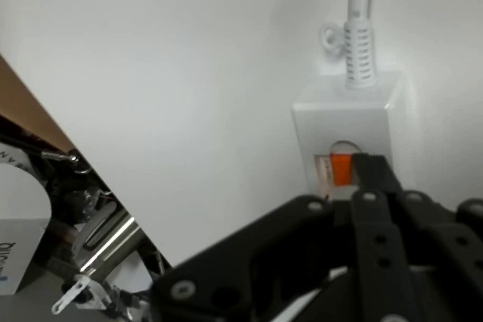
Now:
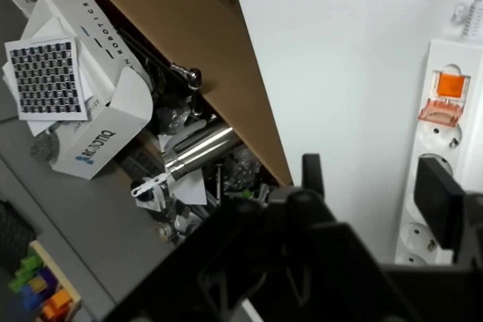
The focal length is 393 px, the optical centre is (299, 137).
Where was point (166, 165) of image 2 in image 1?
[81, 269]
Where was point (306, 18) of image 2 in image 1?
[120, 92]
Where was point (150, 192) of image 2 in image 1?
[86, 291]
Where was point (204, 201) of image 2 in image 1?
[150, 284]
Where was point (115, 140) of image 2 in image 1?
[19, 249]
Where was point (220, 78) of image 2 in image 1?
hidden
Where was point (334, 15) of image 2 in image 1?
[154, 80]
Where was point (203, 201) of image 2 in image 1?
[148, 284]
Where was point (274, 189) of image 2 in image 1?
hidden
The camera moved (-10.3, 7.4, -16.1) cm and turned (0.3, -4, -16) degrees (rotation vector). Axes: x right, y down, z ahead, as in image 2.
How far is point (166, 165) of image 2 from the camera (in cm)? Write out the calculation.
Match in image 1: (81, 269)
Lens distortion: small
With the camera's turn undone = (81, 269) rotated by (-0.3, 4, 16) degrees = (88, 207)
Parallax in x = 88 - 166 = -78 px
Pixels from centre = 88 - 299 = -211 px
Depth = (focal length × move right - pixels from centre × move ahead) / parallax = (393 × (-10.3) - (-211) × (-16.1)) / (-78) = (-4047.9 - 3397.1) / (-78) = -7445 / (-78) = 95.4 cm
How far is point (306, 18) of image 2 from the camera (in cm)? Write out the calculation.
Match in image 1: (120, 92)
Lens distortion: small
With the camera's turn undone = (120, 92) rotated by (-0.3, 4, 16) degrees = (170, 53)
Parallax in x = 170 - 306 = -136 px
Pixels from centre = 170 - 299 = -129 px
Depth = (focal length × move right - pixels from centre × move ahead) / parallax = (393 × (-10.3) - (-129) × (-16.1)) / (-136) = (-4047.9 - 2076.9) / (-136) = -6124.8 / (-136) = 45.0 cm
